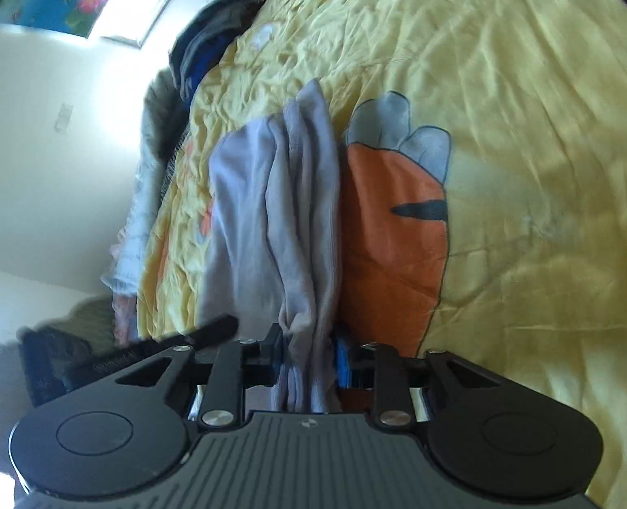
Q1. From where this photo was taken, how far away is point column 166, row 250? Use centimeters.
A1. 56.6

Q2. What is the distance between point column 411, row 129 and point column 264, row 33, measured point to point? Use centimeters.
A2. 38.1

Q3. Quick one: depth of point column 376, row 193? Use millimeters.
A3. 149

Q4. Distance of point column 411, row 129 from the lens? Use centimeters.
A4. 14.1

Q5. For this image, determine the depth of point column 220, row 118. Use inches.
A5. 16.0

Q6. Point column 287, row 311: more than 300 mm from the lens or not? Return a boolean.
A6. False

